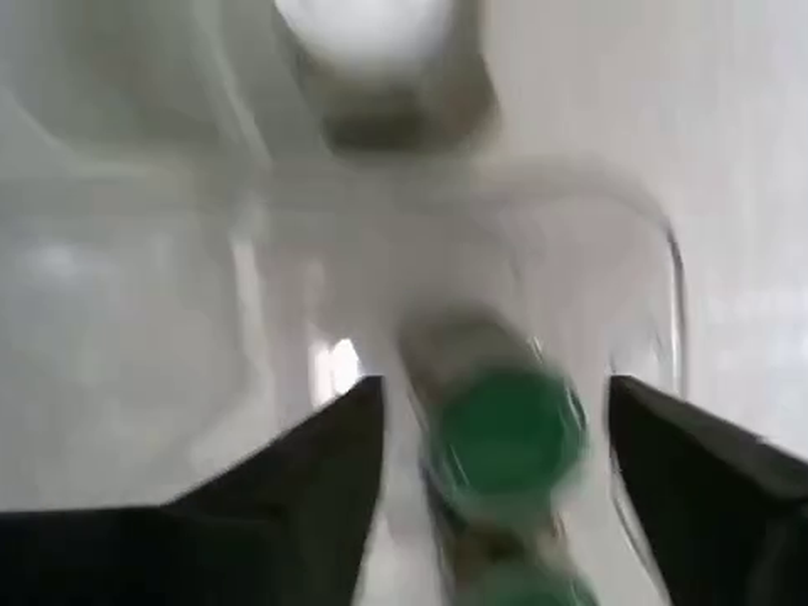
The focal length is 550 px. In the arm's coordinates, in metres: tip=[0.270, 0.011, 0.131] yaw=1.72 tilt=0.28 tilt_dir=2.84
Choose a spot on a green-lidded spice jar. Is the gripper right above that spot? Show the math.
Green-lidded spice jar: pixel (502, 428)
Spot straight below the gripper: (433, 314)
Offset right in the image ≈ 0.008 m
Offset up in the image ≈ -0.016 m
Image right, in the arm's axes = (cos(yaw), sin(yaw)) = (cos(1.72), sin(1.72)) = (-0.149, 0.989)
Image up, in the arm's axes = (-sin(yaw), cos(yaw)) = (-0.989, -0.149)
Move = offset right * image right + offset up * image up = 0.008 * (-0.149, 0.989) + (-0.016) * (-0.989, -0.149) = (0.015, 0.010) m
Goal = tip + move = (0.270, 0.011) + (0.015, 0.010) = (0.285, 0.021) m
Length of the move = sqrt(0.015^2 + 0.010^2) = 0.018 m
Lined up (within 0.02 m)? 0.018 < 0.02, so yes
